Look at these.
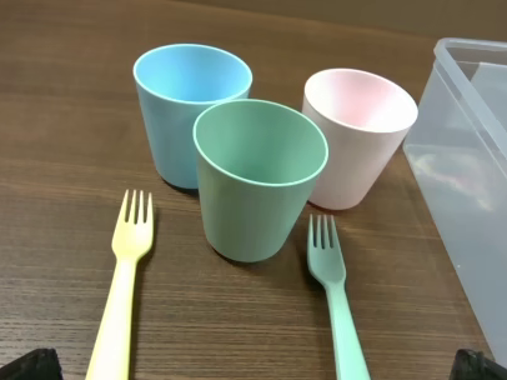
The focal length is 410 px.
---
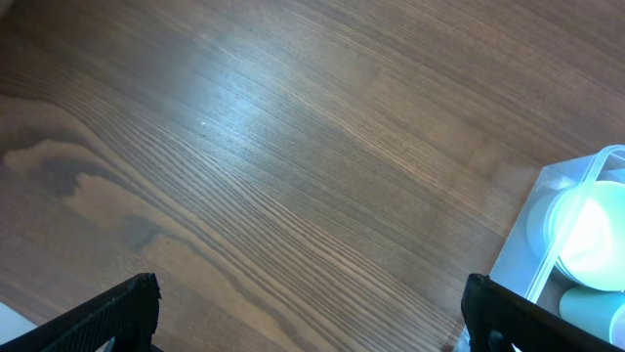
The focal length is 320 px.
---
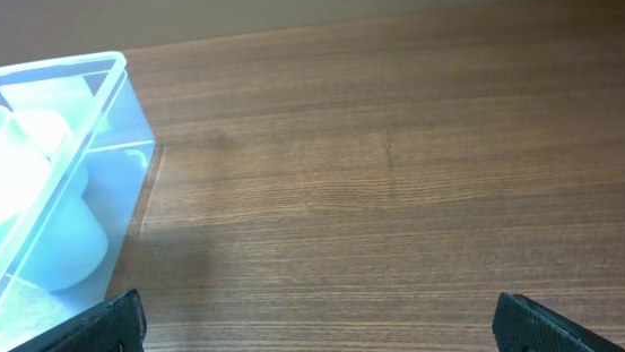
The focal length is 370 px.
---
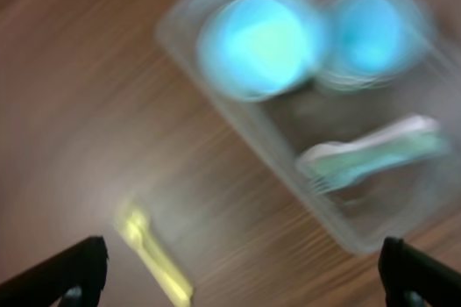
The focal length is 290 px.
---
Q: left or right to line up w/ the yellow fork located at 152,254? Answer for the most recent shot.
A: Left.
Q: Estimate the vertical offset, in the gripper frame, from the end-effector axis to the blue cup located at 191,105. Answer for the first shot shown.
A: 3.0 centimeters up.
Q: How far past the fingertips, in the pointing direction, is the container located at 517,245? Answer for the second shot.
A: 23.3 centimeters.
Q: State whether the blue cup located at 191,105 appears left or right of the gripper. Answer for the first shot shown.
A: Left.
